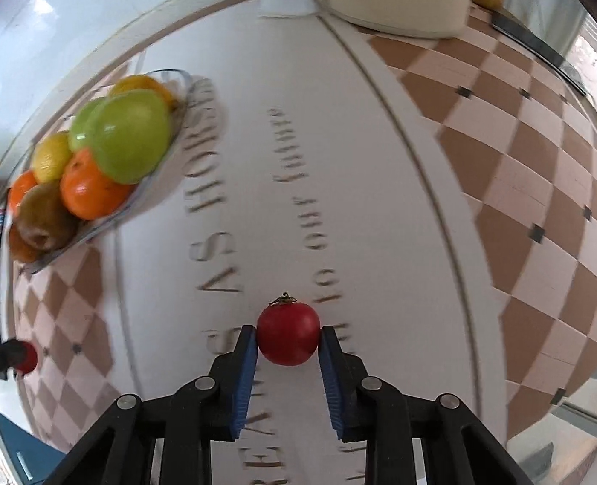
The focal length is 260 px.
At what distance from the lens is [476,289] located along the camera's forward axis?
0.124m

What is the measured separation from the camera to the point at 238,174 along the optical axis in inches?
6.54

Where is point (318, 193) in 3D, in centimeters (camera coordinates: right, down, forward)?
(1.2, -2.9, 15.3)

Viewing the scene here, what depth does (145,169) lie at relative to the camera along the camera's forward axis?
13.1cm

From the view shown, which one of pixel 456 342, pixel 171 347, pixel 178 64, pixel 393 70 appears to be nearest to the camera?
pixel 456 342

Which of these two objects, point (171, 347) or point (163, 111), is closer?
point (163, 111)

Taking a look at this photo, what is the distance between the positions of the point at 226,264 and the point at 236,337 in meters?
0.044

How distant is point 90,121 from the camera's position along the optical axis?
107 mm

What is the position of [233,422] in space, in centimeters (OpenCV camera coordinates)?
(-1.8, 5.1, 6.1)

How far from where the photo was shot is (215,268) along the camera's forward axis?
0.154m

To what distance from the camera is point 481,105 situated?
149 millimetres

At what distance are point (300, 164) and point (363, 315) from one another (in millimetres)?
97

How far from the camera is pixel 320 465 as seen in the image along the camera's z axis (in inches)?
4.51

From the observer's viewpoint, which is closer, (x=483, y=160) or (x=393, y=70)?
(x=483, y=160)

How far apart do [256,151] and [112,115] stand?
0.097 metres

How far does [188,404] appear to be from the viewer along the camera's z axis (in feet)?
0.200

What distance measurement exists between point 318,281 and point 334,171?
0.066 meters

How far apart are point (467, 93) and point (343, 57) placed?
105 mm

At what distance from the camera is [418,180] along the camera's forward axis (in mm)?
145

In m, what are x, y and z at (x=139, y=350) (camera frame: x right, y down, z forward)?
(-0.113, 0.075, 0.151)

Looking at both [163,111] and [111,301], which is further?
[111,301]

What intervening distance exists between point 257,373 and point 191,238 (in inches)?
3.73

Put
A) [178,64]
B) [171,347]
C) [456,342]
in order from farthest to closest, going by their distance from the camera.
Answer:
[178,64], [171,347], [456,342]
